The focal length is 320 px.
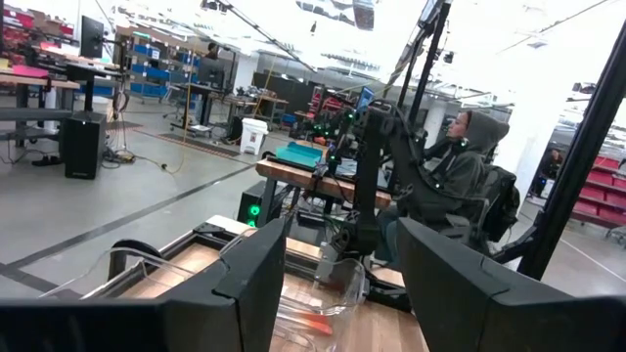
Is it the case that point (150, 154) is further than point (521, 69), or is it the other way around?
point (521, 69)

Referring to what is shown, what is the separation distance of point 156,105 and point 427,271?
662.1cm

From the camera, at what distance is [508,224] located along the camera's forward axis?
6.959ft

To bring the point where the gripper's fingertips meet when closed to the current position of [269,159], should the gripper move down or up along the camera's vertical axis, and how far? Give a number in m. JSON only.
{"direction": "up", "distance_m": 0.133}

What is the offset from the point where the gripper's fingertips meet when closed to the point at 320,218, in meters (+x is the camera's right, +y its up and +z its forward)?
(0.037, -0.335, 2.701)

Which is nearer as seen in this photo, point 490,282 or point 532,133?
point 490,282

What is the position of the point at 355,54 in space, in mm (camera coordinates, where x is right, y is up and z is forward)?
(690, 2115, 5376)

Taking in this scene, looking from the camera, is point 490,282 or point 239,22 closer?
point 490,282

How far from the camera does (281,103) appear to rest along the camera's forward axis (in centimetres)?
558.8

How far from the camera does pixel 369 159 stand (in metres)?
0.70

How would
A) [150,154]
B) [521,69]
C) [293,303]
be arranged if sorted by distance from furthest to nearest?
1. [521,69]
2. [150,154]
3. [293,303]

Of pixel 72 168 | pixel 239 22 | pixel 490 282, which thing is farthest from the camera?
pixel 239 22

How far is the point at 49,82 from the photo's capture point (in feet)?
9.85

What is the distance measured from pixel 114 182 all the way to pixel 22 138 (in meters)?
1.07

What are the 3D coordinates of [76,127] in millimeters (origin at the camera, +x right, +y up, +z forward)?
(-2301, 492, 3026)

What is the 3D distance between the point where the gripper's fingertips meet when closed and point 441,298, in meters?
0.04

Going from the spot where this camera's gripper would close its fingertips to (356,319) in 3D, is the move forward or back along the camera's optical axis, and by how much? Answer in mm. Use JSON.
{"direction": "forward", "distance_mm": 526}

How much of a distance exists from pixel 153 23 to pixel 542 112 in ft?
20.88

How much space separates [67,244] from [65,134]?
1.49m

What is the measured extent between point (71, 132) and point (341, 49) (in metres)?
4.06

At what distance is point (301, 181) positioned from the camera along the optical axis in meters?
1.83

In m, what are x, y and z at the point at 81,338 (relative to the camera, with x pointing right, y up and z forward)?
(-0.027, -0.018, 0.036)

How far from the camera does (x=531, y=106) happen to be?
4739 millimetres

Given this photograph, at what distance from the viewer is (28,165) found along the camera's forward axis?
309.7 centimetres

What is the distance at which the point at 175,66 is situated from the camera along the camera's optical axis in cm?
554.5

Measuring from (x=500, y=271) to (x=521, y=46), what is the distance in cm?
599.3

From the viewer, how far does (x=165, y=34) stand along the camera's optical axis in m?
5.29
